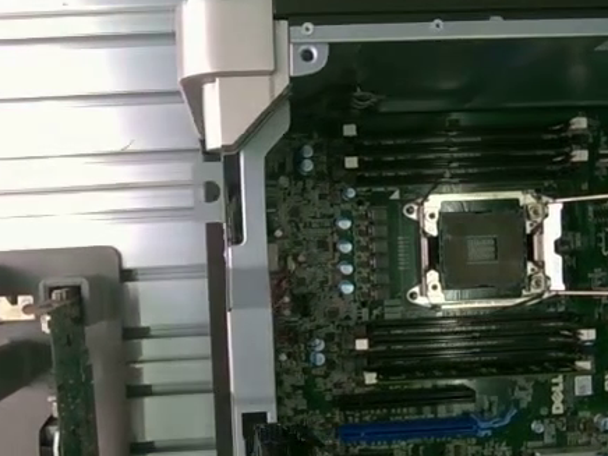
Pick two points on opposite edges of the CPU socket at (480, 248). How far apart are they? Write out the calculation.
Real size ≈ 8.0 cm
Edge pixels: (420, 251), (541, 247)
Size in the image = √((541 - 420)² + (251 - 247)²) = 121 px
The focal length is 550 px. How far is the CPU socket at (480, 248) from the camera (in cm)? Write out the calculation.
Depth = focal length · real size / size in the image = 550 · 8.0 / 121 = 36.4 cm
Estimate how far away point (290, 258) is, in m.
0.36
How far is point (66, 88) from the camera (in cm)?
36.7
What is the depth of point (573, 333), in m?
0.35
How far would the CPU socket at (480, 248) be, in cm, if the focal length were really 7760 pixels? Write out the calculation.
Depth = focal length · real size / size in the image = 7760 · 8.0 / 121 = 513.1 cm
